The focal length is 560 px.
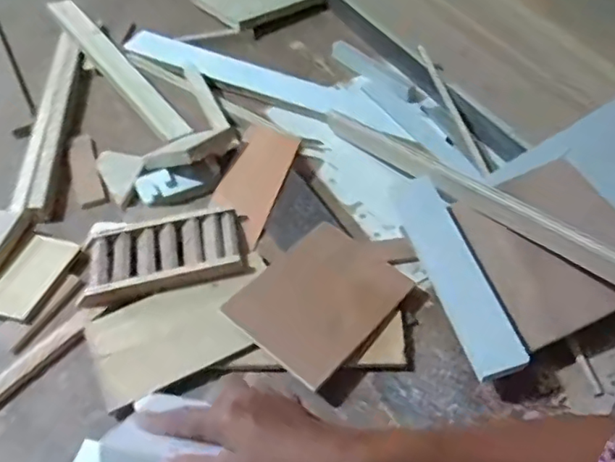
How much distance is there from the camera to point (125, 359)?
1.884 ft

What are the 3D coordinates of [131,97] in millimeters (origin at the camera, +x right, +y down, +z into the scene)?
(-256, -195, 837)

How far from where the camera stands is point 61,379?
576 millimetres

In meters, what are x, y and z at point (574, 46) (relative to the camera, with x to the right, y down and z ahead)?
(0.462, -0.319, 0.938)

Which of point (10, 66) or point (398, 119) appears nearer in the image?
point (398, 119)

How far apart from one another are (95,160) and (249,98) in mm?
241

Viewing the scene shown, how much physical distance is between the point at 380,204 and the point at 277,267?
16.9 cm

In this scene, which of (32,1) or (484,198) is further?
(32,1)

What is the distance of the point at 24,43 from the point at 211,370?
0.728m

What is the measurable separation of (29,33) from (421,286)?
822 mm

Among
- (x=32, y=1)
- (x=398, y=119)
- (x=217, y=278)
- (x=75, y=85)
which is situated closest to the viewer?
(x=217, y=278)

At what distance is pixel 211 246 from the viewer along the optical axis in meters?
0.633

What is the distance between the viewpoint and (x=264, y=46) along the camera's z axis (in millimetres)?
998

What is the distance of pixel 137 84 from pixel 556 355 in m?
0.685

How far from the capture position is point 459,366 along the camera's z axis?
569mm

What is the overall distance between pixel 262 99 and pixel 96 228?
0.317 metres

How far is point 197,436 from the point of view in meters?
0.378

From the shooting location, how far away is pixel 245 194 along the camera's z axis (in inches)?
30.27

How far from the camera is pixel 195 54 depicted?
0.922 metres

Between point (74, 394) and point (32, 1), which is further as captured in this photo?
point (32, 1)

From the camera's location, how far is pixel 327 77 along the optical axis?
0.966 meters

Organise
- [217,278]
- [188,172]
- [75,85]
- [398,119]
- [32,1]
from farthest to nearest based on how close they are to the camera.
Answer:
[32,1] → [75,85] → [398,119] → [188,172] → [217,278]

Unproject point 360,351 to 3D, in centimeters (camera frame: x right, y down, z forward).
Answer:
(5.4, 12.1, 56.5)
